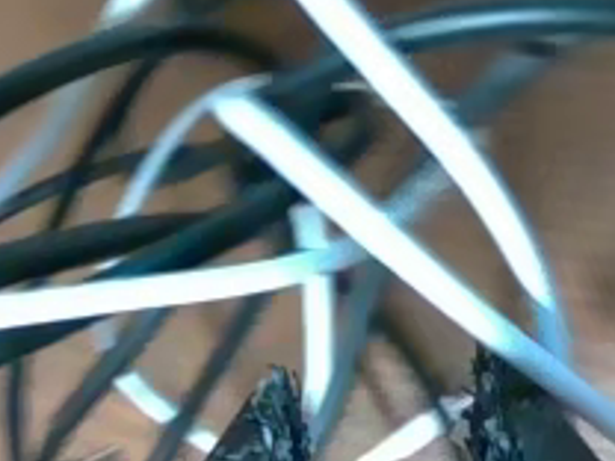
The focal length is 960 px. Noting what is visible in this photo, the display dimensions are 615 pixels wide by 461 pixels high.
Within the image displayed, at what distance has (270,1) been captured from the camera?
271mm

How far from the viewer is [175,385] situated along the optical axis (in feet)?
0.878

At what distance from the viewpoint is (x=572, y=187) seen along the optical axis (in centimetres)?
21.1

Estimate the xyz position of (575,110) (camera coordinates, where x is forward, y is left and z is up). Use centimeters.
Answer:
(21.3, -6.1, 2.7)

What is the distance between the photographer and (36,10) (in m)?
0.329

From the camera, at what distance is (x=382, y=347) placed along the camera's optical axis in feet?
0.764

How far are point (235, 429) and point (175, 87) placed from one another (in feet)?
0.693

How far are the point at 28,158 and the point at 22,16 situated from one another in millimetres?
58

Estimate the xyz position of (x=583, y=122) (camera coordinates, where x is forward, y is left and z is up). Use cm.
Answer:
(21.2, -6.2, 2.4)

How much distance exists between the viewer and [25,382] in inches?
11.75

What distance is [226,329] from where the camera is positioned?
10.25 inches

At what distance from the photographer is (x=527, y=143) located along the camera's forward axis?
219 millimetres

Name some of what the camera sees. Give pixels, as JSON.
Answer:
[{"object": "white cable", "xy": [430, 125]}]
